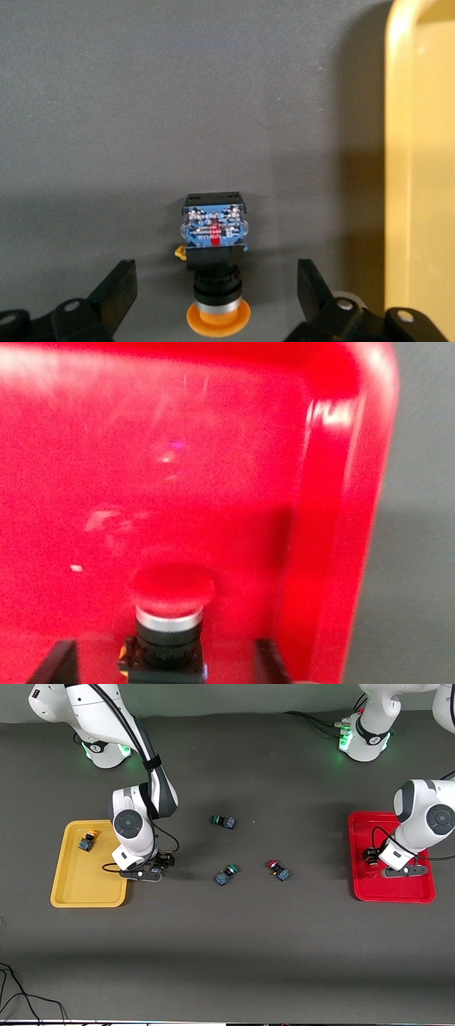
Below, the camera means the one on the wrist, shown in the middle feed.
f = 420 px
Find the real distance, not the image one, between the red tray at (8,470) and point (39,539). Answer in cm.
It's about 3 centimetres.
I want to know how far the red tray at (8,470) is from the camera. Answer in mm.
It's roughly 179 millimetres from the lens.
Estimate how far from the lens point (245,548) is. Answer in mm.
197 millimetres or so.
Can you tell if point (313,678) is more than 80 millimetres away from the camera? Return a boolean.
True
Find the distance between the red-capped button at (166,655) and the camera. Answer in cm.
Its depth is about 18 centimetres.
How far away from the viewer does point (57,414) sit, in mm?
Maybe 176 millimetres.
